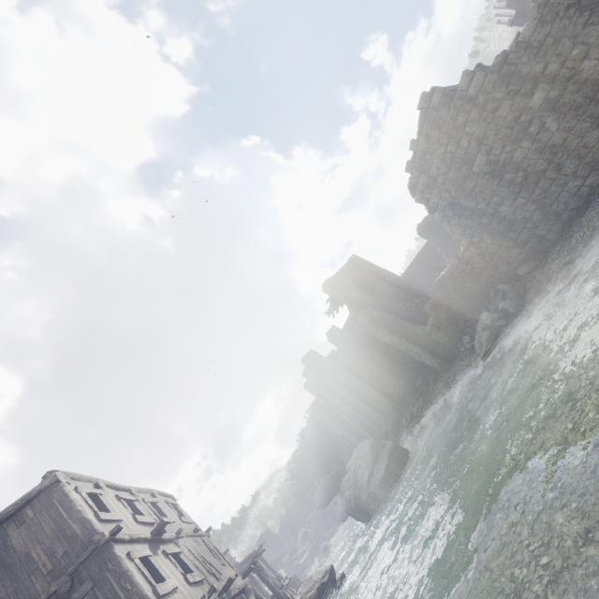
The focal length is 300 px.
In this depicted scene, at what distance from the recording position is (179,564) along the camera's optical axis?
35.0 feet

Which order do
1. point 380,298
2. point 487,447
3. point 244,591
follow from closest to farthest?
1. point 487,447
2. point 244,591
3. point 380,298

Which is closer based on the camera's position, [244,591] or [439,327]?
[244,591]

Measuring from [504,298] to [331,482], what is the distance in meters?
65.9

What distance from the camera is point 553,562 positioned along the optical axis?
4949 millimetres

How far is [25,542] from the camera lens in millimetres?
8062

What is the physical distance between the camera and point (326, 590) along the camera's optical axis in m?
17.3

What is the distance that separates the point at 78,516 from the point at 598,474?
39.8ft

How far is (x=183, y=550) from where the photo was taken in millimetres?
11398

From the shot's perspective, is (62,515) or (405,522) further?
(405,522)

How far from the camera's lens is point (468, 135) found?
39.7ft

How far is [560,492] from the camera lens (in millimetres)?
5758

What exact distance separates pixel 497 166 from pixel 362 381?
2332cm

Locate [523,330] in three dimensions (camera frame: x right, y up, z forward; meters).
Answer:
(9.00, -1.26, 12.03)

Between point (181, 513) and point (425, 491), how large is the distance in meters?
12.1

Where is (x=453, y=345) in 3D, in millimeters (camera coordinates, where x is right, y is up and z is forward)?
(10257, -3086, 19953)

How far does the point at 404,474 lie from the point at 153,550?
54.3ft

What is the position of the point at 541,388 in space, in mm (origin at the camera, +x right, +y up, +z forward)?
(6847, -2530, 8477)

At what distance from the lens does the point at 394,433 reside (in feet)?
96.4

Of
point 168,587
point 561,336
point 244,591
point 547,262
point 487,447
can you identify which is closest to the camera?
point 168,587

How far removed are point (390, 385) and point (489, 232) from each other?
59.2 ft

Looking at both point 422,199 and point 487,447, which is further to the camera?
point 422,199

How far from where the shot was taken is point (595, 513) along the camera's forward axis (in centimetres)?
473
